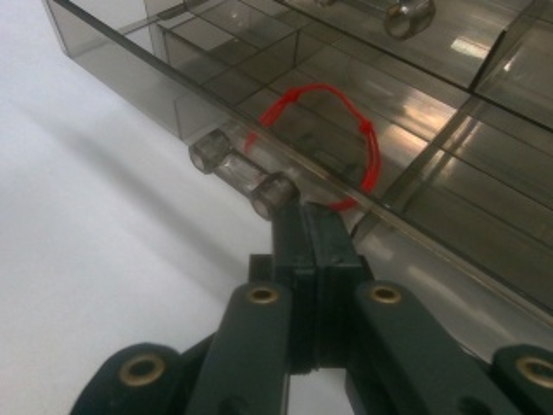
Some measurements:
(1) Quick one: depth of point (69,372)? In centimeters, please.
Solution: About 12.3 cm
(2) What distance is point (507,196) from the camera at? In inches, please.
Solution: About 7.0 in
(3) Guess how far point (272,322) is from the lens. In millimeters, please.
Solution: About 63 mm
